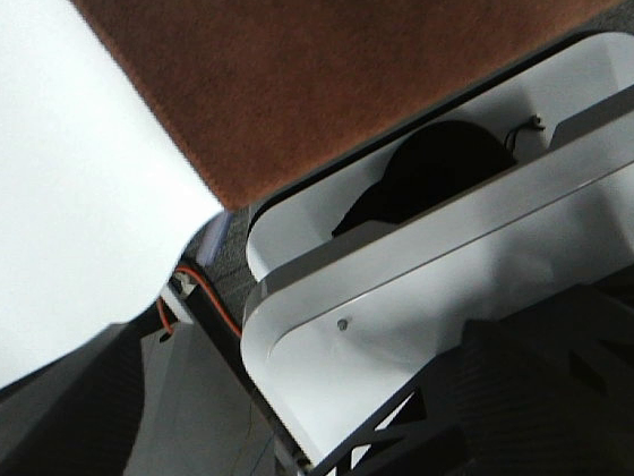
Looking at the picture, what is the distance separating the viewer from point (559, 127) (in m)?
0.486

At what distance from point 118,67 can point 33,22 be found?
0.032 m

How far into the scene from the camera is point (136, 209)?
0.223 m

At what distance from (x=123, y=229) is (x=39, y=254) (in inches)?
1.48

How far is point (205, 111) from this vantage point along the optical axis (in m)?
0.202

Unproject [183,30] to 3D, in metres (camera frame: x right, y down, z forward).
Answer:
(-0.046, -0.072, 0.190)

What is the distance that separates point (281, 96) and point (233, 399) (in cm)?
88.8

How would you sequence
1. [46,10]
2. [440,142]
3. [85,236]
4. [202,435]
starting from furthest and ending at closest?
[202,435] → [440,142] → [85,236] → [46,10]

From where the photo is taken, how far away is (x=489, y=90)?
23.26 inches

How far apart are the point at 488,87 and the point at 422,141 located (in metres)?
0.087

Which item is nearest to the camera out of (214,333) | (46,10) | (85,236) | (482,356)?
(482,356)

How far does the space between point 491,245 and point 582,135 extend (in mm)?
107

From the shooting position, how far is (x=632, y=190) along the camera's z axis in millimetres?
453

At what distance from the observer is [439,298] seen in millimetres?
476

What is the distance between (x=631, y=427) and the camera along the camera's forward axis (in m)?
0.081

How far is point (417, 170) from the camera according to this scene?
0.587 meters

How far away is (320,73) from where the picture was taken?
0.198 m

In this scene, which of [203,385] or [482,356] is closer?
[482,356]

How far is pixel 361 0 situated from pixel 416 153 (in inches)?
16.60

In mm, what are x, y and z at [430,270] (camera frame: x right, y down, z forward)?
(93, 26, 465)

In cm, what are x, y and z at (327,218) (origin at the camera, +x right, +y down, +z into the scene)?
(1.2, -2.3, 64.8)

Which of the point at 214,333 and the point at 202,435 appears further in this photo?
the point at 214,333

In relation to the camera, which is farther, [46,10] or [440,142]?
[440,142]
